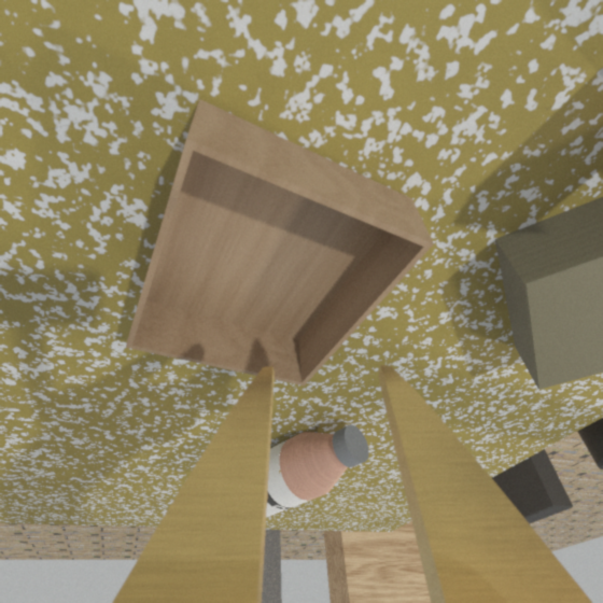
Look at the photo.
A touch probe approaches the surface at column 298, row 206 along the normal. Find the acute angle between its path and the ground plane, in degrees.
90 deg
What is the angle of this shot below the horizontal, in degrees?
43 deg
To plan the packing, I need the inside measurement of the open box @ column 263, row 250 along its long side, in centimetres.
11.0 cm
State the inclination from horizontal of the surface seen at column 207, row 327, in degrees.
90 deg
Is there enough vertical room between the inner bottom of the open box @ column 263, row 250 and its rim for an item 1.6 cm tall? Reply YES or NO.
YES
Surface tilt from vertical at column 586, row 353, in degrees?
90 deg
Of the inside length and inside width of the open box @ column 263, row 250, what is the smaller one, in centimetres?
9.5 cm
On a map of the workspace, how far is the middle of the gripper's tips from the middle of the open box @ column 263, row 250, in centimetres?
2.7 cm
